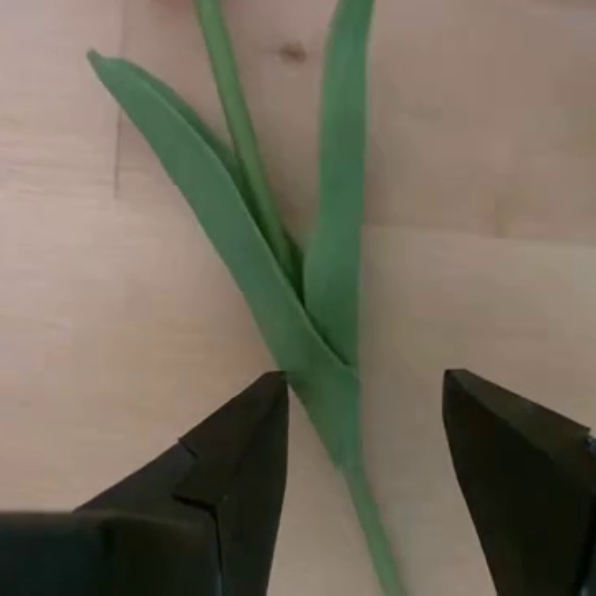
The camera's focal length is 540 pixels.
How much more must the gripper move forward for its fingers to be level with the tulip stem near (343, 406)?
0.8 centimetres.
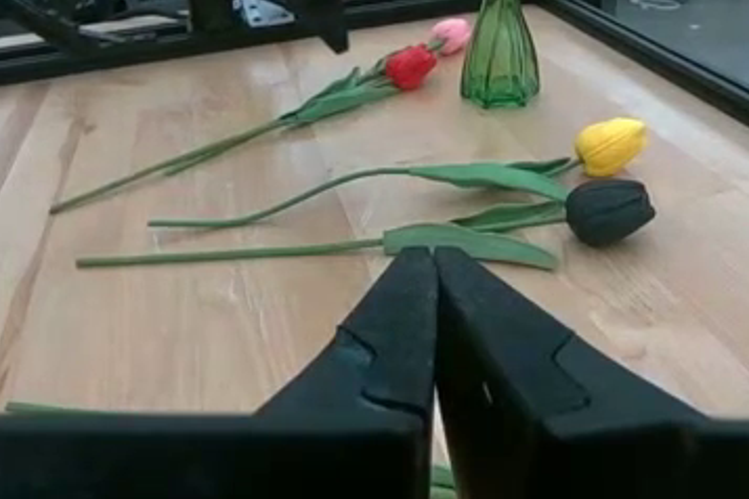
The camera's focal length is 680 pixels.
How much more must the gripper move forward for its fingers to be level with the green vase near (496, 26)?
43.1 centimetres.
